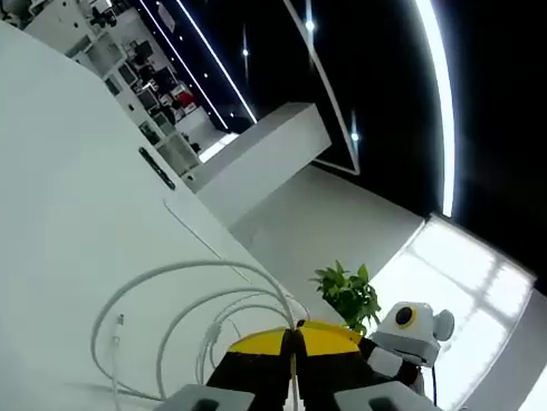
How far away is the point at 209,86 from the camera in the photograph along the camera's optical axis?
495.4 centimetres

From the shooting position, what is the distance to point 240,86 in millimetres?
4320

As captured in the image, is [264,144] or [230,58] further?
[230,58]

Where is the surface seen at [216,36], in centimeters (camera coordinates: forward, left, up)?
(371.3, 119.5, 338.1)

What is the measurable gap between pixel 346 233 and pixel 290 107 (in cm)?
183.6

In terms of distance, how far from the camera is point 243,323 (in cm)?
29.7

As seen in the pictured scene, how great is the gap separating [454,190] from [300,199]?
2192 mm

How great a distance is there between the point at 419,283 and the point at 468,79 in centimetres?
200.3

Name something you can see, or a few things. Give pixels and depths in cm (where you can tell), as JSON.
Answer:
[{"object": "desk", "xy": [20, 194]}, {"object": "wired earphones", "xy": [185, 308], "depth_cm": 18.2}]

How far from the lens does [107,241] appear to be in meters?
0.15

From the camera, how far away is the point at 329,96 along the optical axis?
2.53 m

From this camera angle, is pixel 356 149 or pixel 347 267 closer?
pixel 347 267

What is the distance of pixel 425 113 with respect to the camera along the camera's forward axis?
1.90 metres

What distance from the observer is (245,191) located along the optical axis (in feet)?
9.39

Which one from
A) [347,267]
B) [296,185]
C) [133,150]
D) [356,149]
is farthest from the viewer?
[296,185]

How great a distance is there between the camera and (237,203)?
2872 mm

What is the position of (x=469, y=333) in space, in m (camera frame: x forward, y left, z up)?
(1.339, -1.776, -1.145)

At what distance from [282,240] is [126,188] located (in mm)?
2866
